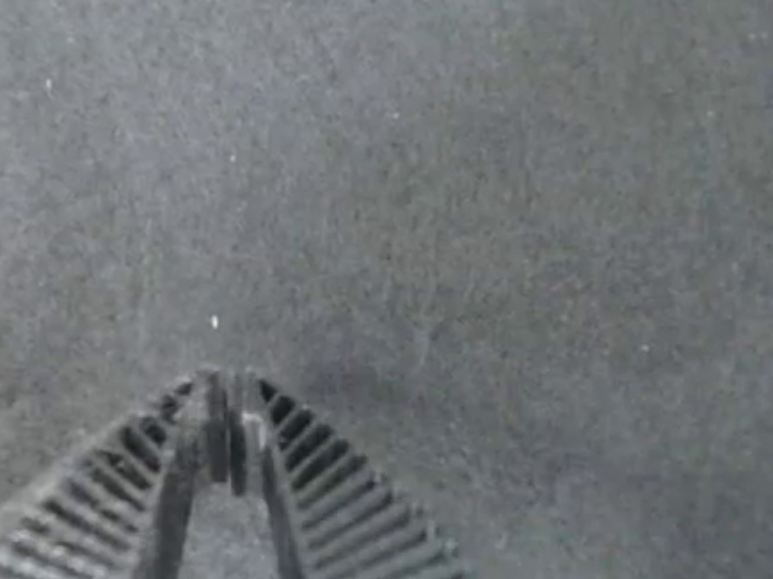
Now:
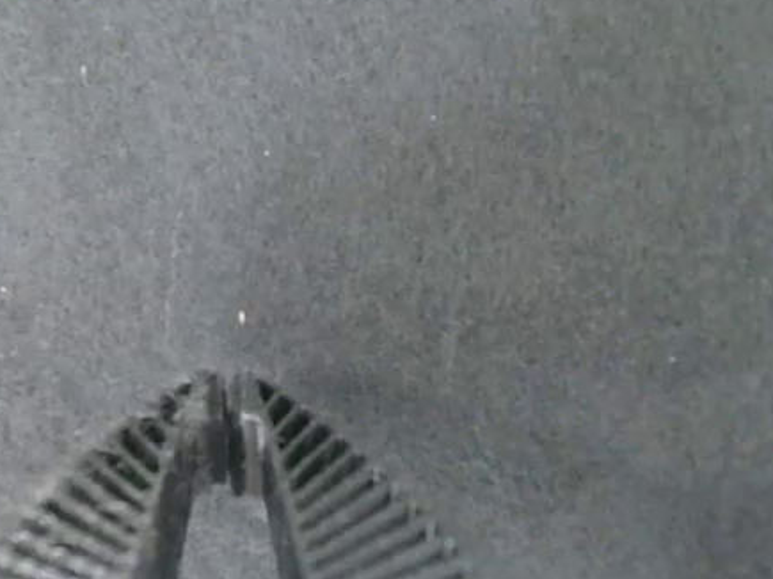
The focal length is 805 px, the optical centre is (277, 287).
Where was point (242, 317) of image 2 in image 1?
[215, 322]
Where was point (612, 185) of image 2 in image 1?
[577, 177]
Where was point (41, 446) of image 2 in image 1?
[23, 457]
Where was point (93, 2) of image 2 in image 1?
[55, 16]
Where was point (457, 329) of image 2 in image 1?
[429, 326]
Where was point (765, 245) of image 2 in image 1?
[733, 231]
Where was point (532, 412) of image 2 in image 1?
[507, 407]
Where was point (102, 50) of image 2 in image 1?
[66, 63]
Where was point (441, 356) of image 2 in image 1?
[414, 353]
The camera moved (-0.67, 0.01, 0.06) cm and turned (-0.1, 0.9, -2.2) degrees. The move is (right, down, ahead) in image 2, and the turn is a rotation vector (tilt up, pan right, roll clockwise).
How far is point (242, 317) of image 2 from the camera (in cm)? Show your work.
Same point in image 1: (215, 322)
Lens distortion: small
With the camera's turn undone = (215, 322) rotated by (0.1, -0.9, 2.2) degrees = (201, 318)
Parallax in x = 201 - 242 = -41 px
Pixels from centre = 201 - 277 = -76 px
Depth = (focal length × move right - pixels from centre × move ahead) / parallax = (805 × (-0.67) - (-76) × 0.06) / (-41) = (-539.35 - (-4.56)) / (-41) = -534.79 / (-41) = 13.0 cm
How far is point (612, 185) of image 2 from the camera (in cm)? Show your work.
Same point in image 1: (577, 177)
Lens distortion: small
With the camera's turn undone = (577, 177) rotated by (0.1, -0.9, 2.2) degrees = (567, 187)
Parallax in x = 567 - 612 = -45 px
Pixels from centre = 567 - 277 = 290 px
Depth = (focal length × move right - pixels from centre × move ahead) / parallax = (805 × (-0.67) - 290 × 0.06) / (-45) = (-539.35 - 17.4) / (-45) = -556.75 / (-45) = 12.4 cm
